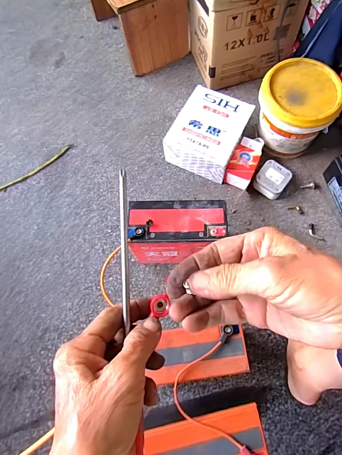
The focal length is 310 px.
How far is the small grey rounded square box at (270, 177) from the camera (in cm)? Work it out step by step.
Edge pixels: (281, 165), (261, 194)
True size ≈ 8.6 cm
Size in pixels = √((281 - 261)² + (194 - 165)²) = 35 px
Distance = focal length × true size / size in pixels = 310 × 8.6 / 35 = 76.2 cm
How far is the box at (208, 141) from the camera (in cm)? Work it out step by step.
Edge pixels: (222, 93), (188, 171)
True size ≈ 21.3 cm
Size in pixels = √((222 - 188)² + (171 - 93)²) = 85 px
Distance = focal length × true size / size in pixels = 310 × 21.3 / 85 = 77.7 cm
